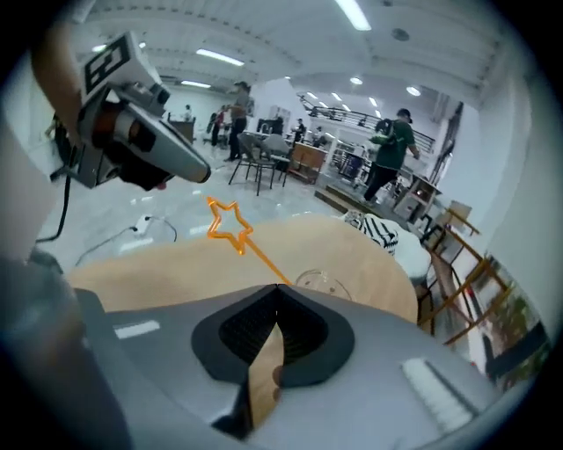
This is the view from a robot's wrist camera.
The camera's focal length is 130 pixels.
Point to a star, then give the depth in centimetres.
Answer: (225, 220), 107.6 centimeters
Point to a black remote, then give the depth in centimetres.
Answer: not found
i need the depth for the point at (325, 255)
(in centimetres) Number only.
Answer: 34.3
